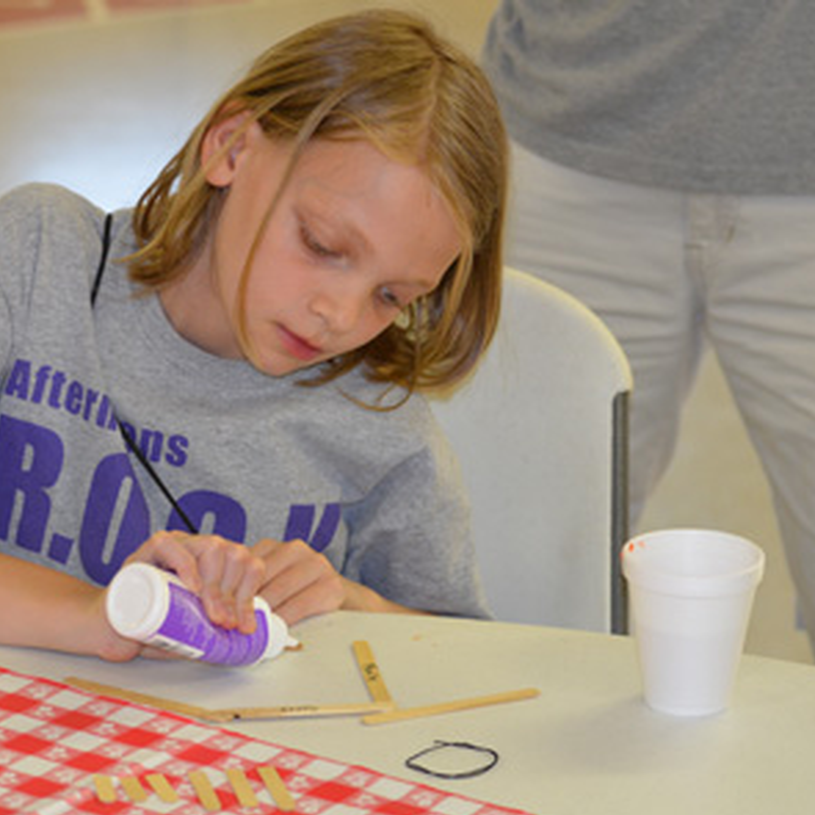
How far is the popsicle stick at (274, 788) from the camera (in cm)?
150.6
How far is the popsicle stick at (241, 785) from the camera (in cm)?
150.5
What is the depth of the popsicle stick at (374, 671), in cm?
165.8
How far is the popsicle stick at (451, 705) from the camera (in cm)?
161.4
